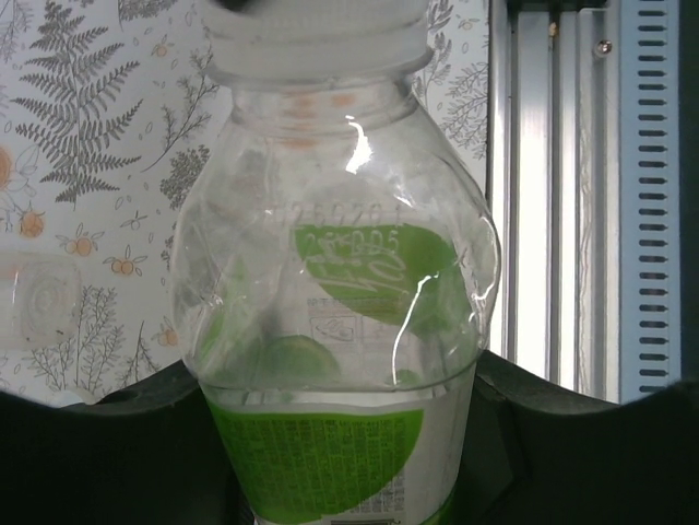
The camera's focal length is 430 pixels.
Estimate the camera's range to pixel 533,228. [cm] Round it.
30cm
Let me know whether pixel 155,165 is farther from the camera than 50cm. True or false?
false
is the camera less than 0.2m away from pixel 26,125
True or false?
false
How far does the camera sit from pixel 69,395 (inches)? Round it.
12in
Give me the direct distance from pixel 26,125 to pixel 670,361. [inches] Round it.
19in
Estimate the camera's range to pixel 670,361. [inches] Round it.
11in
